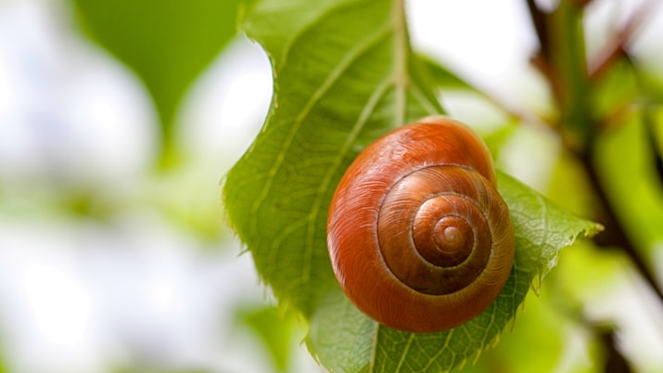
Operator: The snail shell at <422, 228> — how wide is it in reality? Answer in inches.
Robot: 0.8 in.
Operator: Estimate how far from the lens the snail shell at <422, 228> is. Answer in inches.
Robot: 5.4 in.
